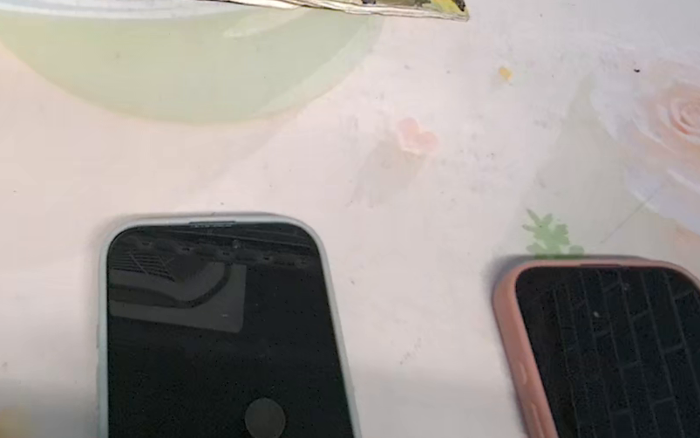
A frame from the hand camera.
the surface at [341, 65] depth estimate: 249 mm.
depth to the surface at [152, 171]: 196 mm.
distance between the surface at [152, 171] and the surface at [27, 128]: 47 mm.
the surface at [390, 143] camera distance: 239 mm.
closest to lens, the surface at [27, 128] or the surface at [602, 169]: The surface at [27, 128].
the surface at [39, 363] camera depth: 154 mm.
